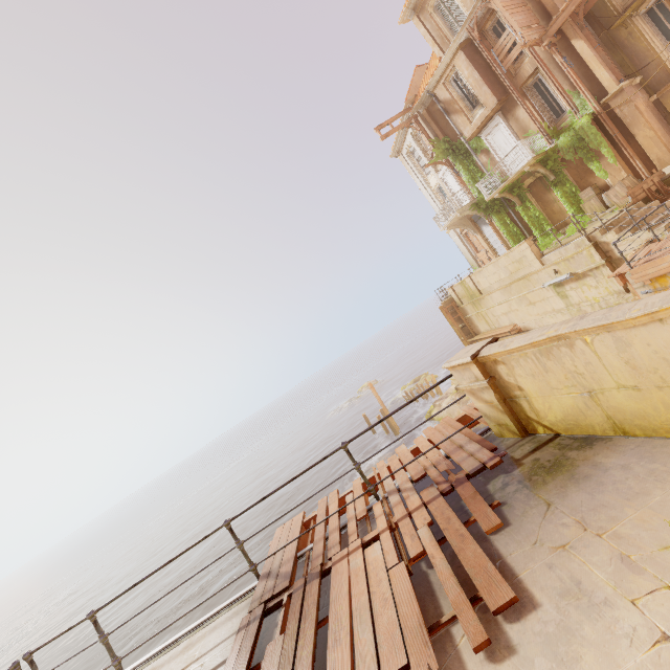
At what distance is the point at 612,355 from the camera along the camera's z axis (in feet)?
9.38

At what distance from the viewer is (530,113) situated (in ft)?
59.5

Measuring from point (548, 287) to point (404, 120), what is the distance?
17.0 m

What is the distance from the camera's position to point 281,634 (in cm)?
341

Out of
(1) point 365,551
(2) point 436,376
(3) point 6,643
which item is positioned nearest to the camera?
(1) point 365,551

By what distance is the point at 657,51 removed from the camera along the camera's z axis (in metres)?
14.9

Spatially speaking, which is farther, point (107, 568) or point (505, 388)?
point (107, 568)

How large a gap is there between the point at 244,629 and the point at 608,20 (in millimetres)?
25452

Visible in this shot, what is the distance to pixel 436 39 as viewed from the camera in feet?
66.6

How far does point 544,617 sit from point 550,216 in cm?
2329

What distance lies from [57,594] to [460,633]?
107030 millimetres

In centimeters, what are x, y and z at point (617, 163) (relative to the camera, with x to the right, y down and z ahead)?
(1369, -830, 1625)

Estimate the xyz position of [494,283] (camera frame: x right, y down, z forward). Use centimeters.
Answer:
(943, -306, 1980)

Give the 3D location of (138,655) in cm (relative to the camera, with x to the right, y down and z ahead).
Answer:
(-1361, 2225, 2323)

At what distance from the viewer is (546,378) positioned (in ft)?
11.6

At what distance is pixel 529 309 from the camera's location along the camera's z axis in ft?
60.5

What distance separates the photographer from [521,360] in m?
3.68

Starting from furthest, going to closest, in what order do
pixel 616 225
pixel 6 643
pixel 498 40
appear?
pixel 6 643, pixel 498 40, pixel 616 225

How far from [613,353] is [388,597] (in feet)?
9.35

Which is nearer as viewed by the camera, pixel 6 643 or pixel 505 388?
pixel 505 388

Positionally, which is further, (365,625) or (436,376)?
(436,376)

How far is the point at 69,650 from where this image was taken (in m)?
33.1

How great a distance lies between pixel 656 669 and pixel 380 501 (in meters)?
3.18
